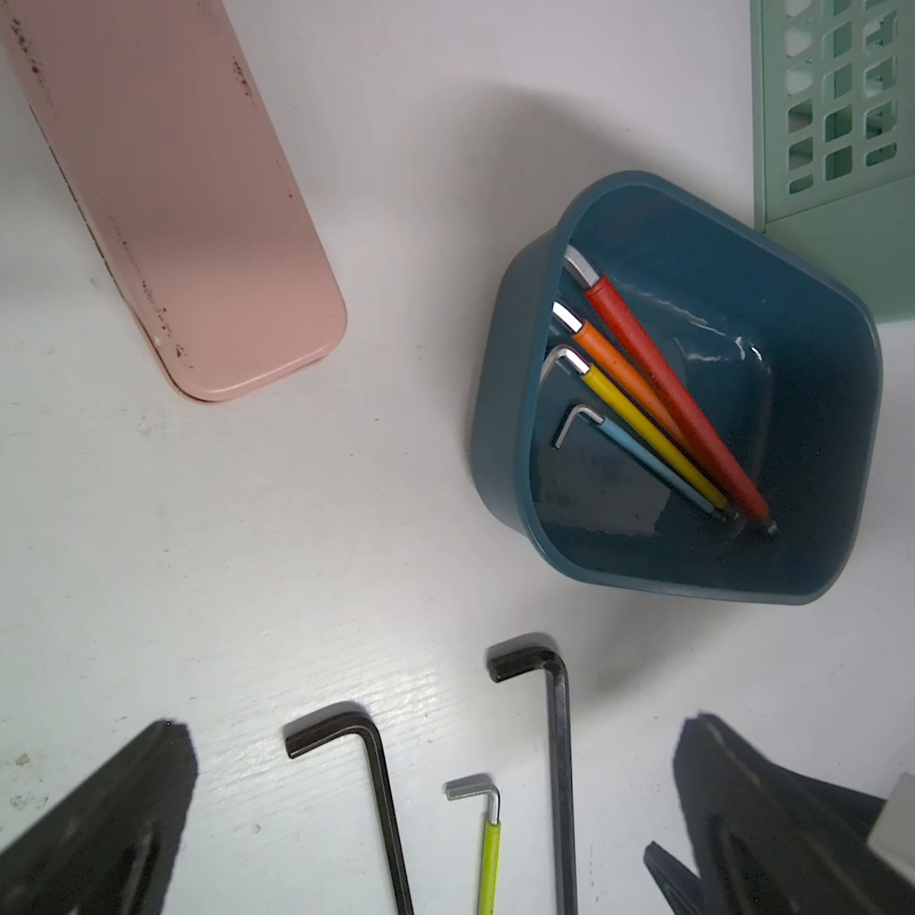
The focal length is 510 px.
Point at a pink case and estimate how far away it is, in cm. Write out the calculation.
Position in the image: (134, 71)
Opposite edges: (82, 211), (271, 125)
Span in pixels = sqrt((271 - 82)^2 + (211 - 125)^2) = 208 px
True span: about 7.0 cm
Distance = focal length * true span / span in pixels = 510 * 7.0 / 208 = 17.2 cm
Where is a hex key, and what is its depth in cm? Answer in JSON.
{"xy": [352, 722], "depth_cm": 24.2}
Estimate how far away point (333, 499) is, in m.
0.235
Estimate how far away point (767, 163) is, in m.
0.339
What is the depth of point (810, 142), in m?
0.320
